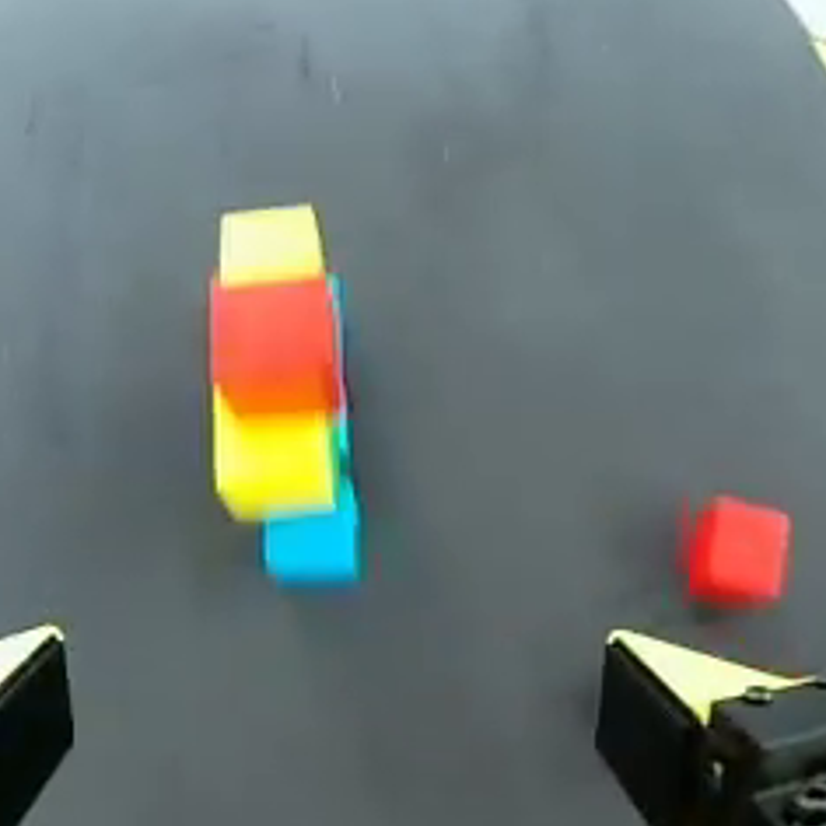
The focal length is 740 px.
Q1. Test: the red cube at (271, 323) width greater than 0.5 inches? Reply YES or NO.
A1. YES

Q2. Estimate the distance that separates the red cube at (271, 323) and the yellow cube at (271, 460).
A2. approx. 1.5 inches

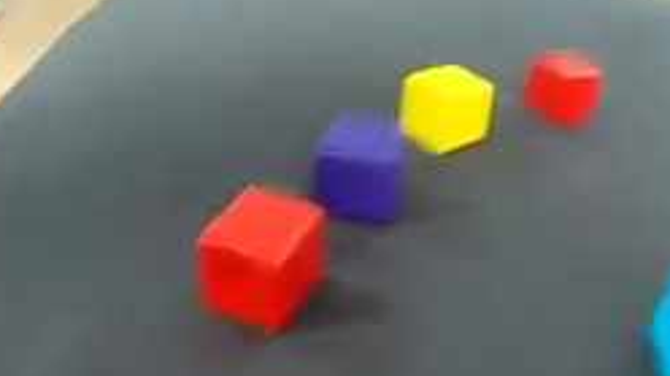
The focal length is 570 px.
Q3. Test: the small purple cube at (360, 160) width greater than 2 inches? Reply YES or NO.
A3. NO

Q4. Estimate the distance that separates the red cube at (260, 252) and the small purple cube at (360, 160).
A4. approx. 2.4 inches

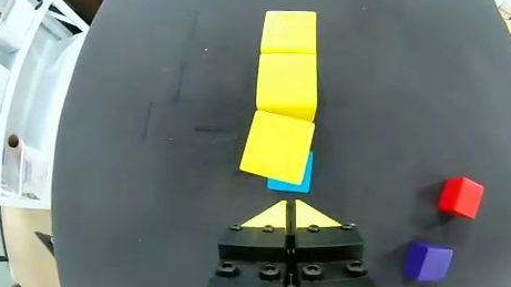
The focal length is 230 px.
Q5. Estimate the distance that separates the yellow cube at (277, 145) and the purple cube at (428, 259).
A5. approx. 6.2 inches

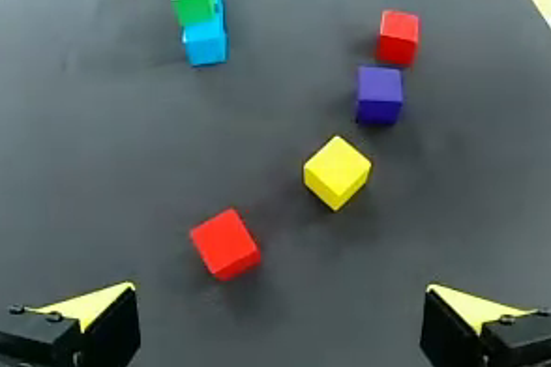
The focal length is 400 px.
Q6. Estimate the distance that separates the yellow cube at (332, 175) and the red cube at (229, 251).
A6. approx. 3.0 inches

